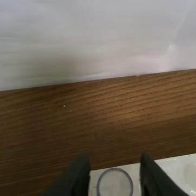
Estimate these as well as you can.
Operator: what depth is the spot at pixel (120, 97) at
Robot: 25.6 cm
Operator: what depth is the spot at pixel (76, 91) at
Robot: 26.3 cm
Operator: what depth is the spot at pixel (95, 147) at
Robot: 22.0 cm
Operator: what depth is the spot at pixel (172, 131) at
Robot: 22.8 cm
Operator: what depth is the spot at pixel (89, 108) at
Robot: 24.8 cm
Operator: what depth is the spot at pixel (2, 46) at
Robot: 20.7 cm
